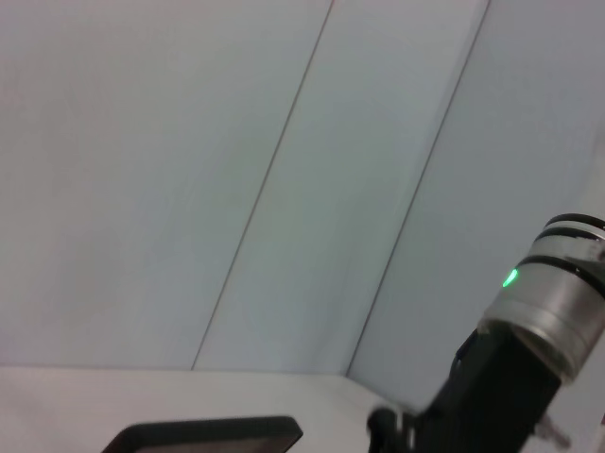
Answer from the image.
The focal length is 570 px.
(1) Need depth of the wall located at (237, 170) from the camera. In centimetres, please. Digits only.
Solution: 68.1
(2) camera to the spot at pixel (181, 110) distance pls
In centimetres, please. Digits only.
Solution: 59.6
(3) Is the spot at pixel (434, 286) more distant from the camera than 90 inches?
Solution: No
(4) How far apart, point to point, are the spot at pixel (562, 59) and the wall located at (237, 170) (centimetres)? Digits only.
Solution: 58.7
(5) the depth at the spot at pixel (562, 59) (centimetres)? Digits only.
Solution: 92.7
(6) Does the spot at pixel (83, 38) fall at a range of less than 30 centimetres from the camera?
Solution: No
